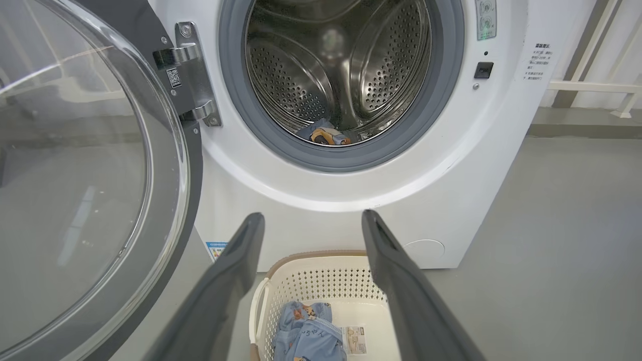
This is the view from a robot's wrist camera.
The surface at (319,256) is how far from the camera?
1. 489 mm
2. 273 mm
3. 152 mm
1.

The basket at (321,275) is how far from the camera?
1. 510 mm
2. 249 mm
1.

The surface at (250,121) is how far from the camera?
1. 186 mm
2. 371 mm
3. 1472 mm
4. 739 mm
2.

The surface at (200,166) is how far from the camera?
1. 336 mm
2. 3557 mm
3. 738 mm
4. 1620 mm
1.

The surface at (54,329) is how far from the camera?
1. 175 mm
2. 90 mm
1.

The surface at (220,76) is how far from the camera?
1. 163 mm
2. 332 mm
2.

